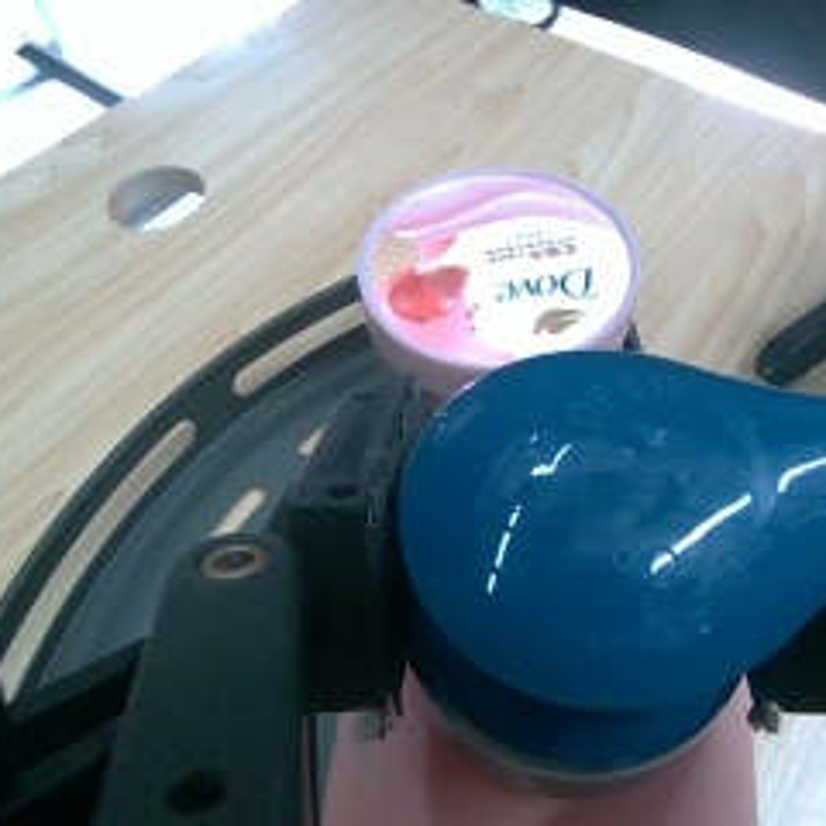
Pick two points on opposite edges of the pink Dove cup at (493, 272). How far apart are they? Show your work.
Actual size ≈ 9.4 cm
Edges: (364, 309), (626, 236)
Size in pixels = √((626 − 364)² + (309 − 236)²) = 272 px
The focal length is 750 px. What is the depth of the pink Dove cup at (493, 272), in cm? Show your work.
Distance = focal length × actual size / size in pixels = 750 × 9.4 / 272 = 25.9 cm
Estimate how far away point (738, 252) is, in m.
0.359
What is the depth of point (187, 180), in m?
0.395
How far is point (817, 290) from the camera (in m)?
0.345
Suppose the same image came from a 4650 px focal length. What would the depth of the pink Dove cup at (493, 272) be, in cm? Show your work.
Distance = focal length × actual size / size in pixels = 4650 × 9.4 / 272 = 160.7 cm
